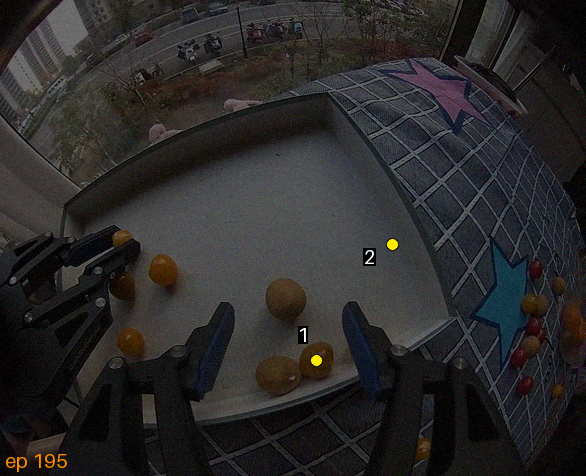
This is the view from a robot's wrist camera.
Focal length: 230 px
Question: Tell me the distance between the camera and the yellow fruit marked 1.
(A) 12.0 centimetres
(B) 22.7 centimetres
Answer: (A)

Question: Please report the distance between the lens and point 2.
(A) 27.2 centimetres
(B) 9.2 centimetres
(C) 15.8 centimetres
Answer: (C)

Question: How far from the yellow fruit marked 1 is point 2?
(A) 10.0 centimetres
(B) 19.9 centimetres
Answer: (A)

